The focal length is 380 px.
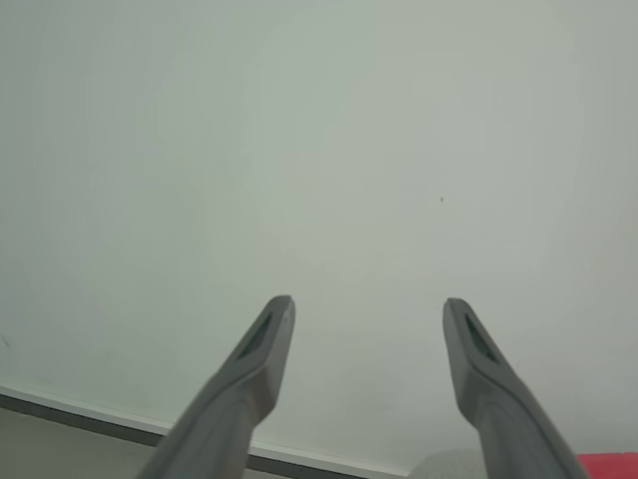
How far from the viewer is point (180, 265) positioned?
713mm

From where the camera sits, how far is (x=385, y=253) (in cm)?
59.9

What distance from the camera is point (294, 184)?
2.050 ft

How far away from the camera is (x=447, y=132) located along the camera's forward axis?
1.773 feet

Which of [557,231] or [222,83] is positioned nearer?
[557,231]

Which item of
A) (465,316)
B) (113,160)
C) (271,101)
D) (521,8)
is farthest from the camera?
(113,160)

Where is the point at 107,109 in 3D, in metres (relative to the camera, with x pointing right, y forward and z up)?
(-0.346, 0.698, 0.212)

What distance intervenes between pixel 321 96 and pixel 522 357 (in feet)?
1.68

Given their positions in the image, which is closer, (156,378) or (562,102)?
(562,102)

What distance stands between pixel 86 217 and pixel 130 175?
128 millimetres

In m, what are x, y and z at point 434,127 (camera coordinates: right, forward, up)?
(0.165, 0.544, 0.161)

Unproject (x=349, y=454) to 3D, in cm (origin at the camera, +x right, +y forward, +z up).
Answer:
(5.4, 68.9, -41.6)

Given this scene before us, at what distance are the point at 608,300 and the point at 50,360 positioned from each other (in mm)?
1076

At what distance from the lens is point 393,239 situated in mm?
591

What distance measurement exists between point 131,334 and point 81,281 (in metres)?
0.14

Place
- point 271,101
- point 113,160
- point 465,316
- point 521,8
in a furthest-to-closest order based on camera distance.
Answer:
point 113,160, point 271,101, point 521,8, point 465,316

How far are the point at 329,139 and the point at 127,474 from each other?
0.73 m

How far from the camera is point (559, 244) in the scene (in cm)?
51.5

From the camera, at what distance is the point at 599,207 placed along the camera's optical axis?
490 millimetres

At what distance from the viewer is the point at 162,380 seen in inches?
30.63

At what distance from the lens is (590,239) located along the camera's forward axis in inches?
19.68

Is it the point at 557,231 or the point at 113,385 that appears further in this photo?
the point at 113,385

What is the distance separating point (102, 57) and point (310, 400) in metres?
0.67
